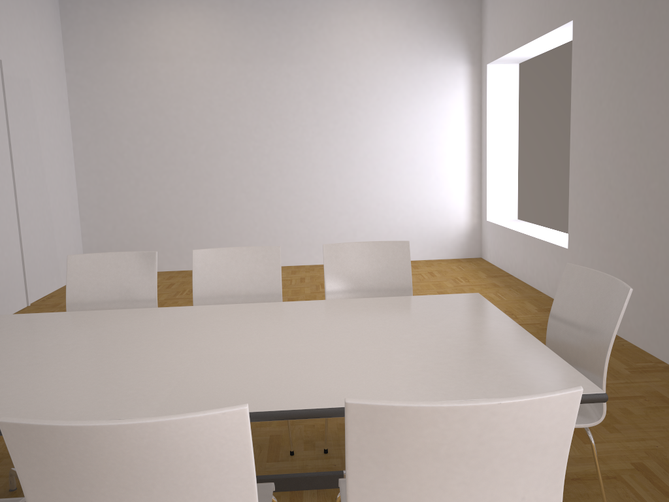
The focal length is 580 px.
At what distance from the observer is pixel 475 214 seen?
7.62 metres

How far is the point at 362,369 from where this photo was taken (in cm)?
184

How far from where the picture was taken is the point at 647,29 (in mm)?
3799

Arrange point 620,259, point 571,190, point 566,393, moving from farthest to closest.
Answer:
1. point 571,190
2. point 620,259
3. point 566,393

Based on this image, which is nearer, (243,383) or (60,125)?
(243,383)

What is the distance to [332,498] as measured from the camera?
94.2 inches

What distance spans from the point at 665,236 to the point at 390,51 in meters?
4.50

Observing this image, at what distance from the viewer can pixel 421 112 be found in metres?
7.40

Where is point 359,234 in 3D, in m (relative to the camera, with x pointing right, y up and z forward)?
(0.33, 0.05, 7.58)

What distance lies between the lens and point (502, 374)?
176cm

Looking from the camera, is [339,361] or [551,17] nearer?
[339,361]

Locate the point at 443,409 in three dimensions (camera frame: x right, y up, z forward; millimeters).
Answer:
(207, -323, 1098)

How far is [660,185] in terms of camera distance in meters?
3.73

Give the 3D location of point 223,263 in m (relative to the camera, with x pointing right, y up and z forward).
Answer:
(-0.60, -0.13, 3.13)

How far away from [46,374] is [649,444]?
263 centimetres

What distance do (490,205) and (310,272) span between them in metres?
2.45

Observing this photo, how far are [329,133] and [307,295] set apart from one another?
7.89ft

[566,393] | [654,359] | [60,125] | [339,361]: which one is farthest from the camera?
[60,125]

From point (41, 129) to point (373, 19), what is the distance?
410 centimetres

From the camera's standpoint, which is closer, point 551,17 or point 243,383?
point 243,383

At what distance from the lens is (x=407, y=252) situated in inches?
124

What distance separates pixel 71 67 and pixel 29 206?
205 cm

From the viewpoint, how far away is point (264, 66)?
7.23m
